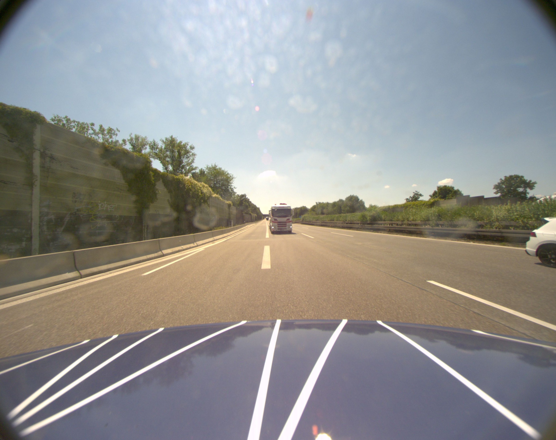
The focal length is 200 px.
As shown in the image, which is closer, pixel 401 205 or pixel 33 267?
pixel 33 267

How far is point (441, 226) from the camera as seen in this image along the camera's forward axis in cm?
1458

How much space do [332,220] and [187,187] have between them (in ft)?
90.3

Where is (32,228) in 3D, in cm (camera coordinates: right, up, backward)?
(-784, -19, -621)

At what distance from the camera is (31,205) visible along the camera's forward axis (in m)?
6.19

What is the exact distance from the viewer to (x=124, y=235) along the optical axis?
9.20m

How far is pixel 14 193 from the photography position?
584 cm

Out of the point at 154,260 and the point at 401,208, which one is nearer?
the point at 154,260

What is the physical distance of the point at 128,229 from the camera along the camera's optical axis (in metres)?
9.42

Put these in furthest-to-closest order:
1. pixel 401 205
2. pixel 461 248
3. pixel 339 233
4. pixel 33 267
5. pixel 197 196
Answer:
pixel 401 205 → pixel 339 233 → pixel 197 196 → pixel 461 248 → pixel 33 267

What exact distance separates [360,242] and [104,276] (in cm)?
1262

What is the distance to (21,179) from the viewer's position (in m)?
5.99

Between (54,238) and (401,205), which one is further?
(401,205)

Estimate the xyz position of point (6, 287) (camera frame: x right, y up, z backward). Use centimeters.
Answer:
(-623, -148, -447)

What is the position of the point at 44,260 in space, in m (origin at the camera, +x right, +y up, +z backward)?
(-7.31, -1.20, -6.08)

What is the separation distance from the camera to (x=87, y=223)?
7.74 metres

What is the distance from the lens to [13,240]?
584 centimetres

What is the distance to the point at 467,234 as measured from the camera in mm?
7568

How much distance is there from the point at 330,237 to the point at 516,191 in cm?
3575

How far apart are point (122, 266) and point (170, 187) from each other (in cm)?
707

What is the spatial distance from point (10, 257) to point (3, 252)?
0.22 m

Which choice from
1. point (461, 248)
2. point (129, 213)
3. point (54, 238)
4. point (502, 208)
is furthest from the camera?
point (502, 208)

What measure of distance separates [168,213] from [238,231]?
1601 cm
